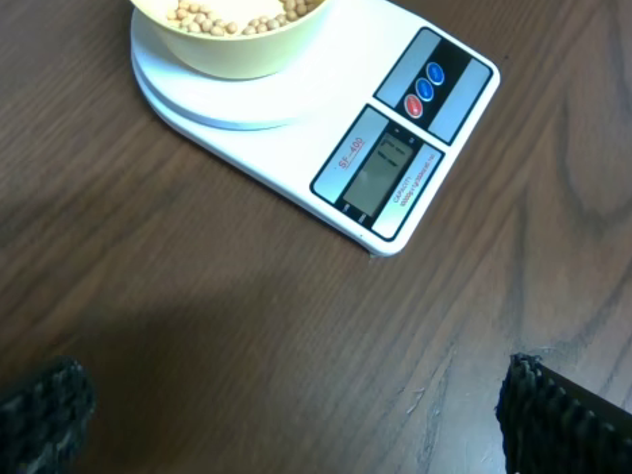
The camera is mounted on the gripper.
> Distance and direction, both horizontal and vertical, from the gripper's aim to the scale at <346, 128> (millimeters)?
27 millimeters right, 13 millimeters up
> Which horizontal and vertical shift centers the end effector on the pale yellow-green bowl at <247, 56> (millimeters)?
25 millimeters left, 55 millimeters up
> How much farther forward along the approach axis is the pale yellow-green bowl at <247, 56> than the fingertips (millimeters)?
161 millimeters
